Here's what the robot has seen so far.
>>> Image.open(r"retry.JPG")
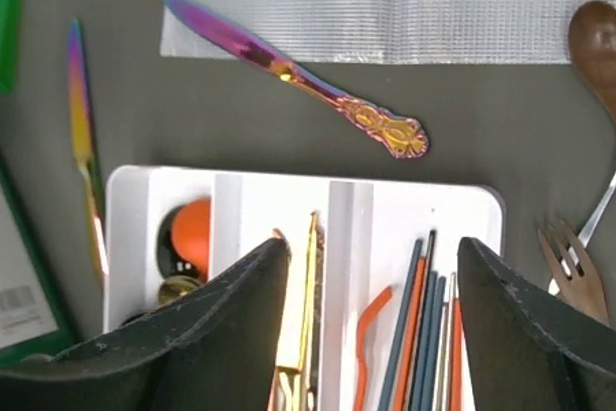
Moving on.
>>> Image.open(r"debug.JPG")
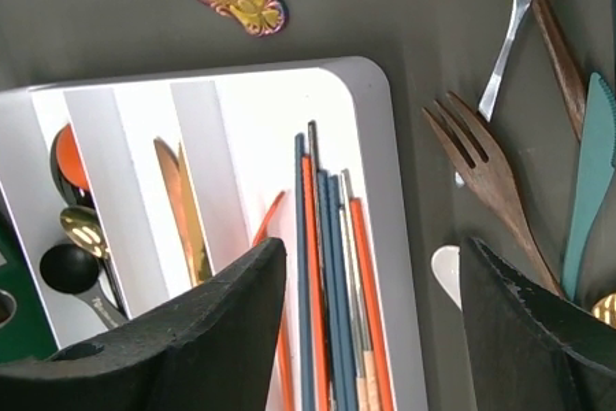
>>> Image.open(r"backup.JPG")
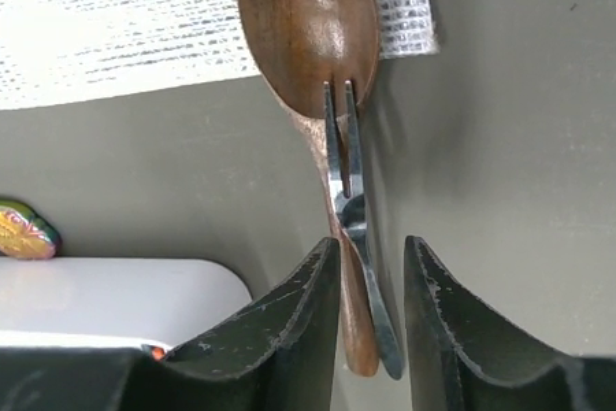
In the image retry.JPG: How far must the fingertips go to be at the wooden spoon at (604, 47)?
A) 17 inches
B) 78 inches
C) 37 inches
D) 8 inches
D)
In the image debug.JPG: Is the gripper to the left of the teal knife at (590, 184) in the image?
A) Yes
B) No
A)
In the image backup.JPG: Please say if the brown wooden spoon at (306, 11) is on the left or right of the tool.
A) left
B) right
A)
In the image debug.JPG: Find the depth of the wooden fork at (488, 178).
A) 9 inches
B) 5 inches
A)
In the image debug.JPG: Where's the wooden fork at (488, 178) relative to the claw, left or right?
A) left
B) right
B)
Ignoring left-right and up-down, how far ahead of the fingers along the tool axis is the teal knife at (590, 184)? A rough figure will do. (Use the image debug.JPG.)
2 inches.
